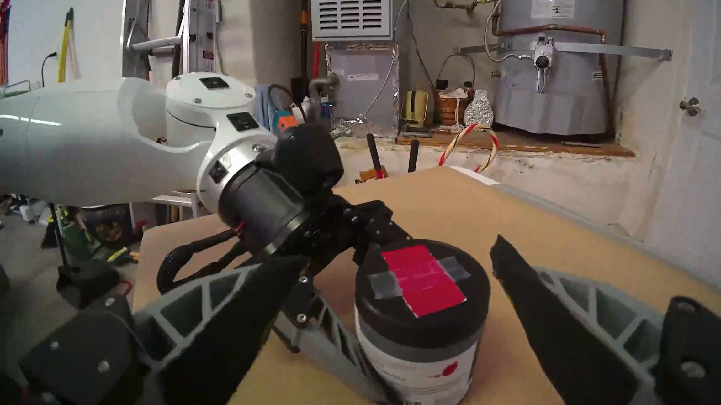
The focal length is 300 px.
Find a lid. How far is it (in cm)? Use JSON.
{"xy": [421, 283], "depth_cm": 15.2}
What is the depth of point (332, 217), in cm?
20.6
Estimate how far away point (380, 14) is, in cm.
123.2
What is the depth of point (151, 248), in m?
0.289
